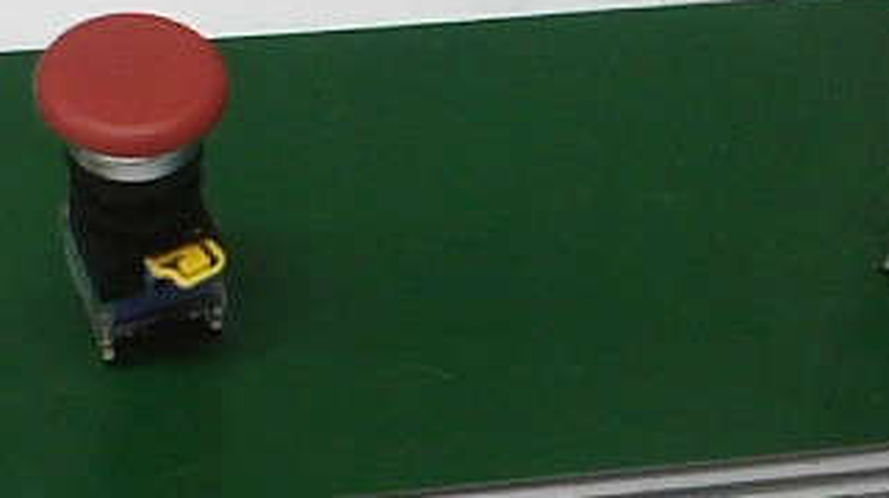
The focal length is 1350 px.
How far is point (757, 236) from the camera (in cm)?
34.4
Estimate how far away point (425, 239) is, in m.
0.340
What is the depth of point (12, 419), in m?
0.305
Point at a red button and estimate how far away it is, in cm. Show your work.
Pixel: (128, 84)
Edges: (34, 85), (225, 85)
Size in the image = 225 − 34 = 191 px
True size ≈ 3.7 cm
Distance = focal length × true size / size in the image = 1350 × 3.7 / 191 = 26.2 cm
